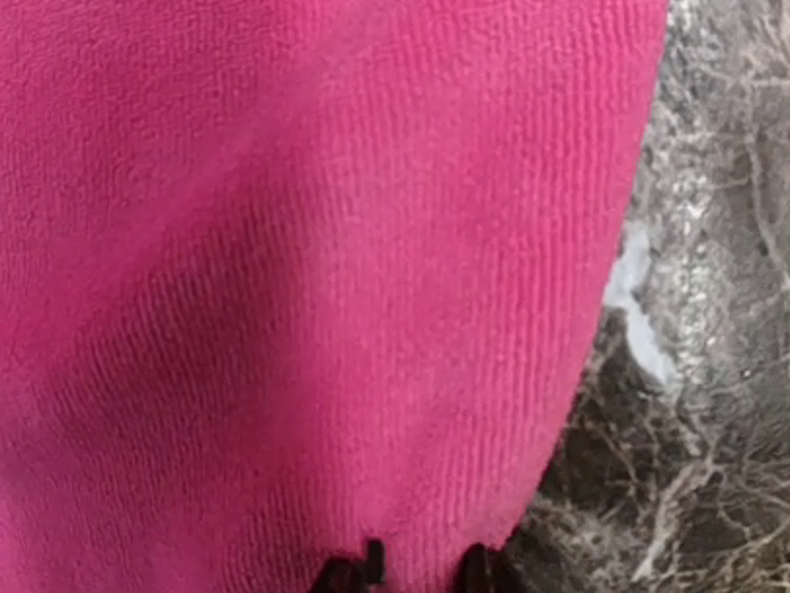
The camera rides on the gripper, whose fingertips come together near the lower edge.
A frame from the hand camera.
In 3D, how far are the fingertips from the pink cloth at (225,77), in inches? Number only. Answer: 3.1
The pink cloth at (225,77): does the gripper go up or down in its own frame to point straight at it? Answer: up
